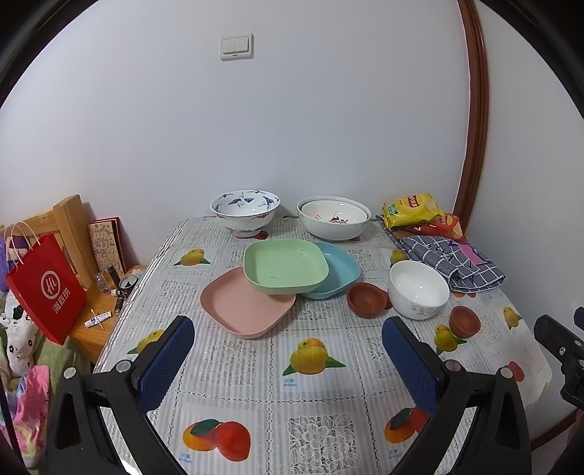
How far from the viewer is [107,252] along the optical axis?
642 mm

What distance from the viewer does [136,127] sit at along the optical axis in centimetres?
49.6

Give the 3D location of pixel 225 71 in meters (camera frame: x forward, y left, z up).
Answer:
(0.443, 0.174, 0.500)

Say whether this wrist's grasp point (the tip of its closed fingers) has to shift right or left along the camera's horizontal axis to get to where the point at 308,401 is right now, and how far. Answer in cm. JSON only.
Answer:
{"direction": "right", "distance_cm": 2.6}

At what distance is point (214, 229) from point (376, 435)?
1.945 feet

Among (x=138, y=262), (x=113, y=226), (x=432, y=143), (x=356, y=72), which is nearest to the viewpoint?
(x=356, y=72)

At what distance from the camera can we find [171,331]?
85 millimetres

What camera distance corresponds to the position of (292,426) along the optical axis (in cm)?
21.0

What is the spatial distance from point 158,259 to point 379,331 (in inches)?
19.62

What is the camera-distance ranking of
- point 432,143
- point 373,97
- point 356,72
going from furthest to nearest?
point 432,143, point 373,97, point 356,72

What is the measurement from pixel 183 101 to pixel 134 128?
0.613 ft

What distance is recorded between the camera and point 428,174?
624mm

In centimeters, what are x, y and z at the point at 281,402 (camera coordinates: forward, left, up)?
(23.7, 0.9, -18.5)

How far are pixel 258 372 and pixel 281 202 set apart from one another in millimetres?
505

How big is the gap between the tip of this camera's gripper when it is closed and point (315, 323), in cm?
23.6

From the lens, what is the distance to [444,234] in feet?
1.784

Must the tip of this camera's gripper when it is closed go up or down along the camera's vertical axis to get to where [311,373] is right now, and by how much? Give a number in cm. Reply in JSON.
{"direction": "down", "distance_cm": 12.7}

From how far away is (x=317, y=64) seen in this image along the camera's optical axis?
0.446 metres

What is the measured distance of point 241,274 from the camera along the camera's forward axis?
0.418 m

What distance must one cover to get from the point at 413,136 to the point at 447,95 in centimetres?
23.3

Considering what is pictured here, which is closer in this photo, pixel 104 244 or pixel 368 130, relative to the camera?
pixel 368 130

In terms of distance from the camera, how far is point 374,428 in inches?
7.88

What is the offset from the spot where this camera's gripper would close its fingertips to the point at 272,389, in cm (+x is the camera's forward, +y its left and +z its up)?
(12.2, 2.1, -13.9)

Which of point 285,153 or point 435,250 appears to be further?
point 285,153

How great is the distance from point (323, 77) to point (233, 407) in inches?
28.99

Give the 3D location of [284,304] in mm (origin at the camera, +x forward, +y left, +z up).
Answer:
(366, 7, -83)
